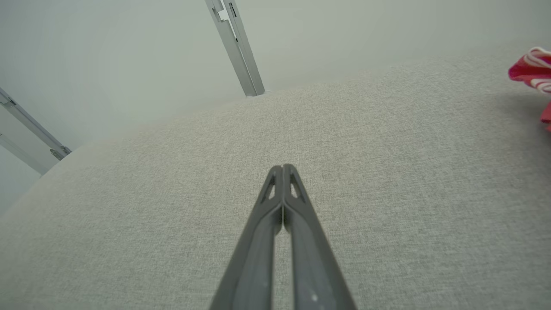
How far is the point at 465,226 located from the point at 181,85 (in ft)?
2.638

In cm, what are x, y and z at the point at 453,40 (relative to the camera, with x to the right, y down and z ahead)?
(48.0, -30.5, 55.3)

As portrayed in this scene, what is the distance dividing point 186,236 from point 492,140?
29.0cm

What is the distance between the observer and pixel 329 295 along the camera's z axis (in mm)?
52

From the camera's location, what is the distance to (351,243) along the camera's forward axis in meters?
0.154

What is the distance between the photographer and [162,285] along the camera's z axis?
0.173 m

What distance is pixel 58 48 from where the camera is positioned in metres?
0.675

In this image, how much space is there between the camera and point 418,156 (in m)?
0.190

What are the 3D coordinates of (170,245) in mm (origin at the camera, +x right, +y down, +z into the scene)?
(-98, 85, 198)

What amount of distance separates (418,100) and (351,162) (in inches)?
4.92

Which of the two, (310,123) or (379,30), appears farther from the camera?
(379,30)

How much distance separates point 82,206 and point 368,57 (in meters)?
0.718

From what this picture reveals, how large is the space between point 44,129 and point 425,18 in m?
1.522

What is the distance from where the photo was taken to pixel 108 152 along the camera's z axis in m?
0.400

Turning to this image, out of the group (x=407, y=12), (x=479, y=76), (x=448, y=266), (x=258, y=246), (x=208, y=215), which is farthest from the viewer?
(x=407, y=12)

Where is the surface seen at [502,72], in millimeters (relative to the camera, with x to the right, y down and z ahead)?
(280, -100, 249)

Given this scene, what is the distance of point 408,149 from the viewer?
7.83 inches

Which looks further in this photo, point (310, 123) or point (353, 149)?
point (310, 123)

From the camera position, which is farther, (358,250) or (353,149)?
(353,149)

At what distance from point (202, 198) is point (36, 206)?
0.348 m

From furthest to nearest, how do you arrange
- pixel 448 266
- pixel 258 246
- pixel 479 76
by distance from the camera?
pixel 479 76
pixel 448 266
pixel 258 246

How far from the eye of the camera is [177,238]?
20.0 cm

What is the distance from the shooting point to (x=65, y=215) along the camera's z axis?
0.286 metres
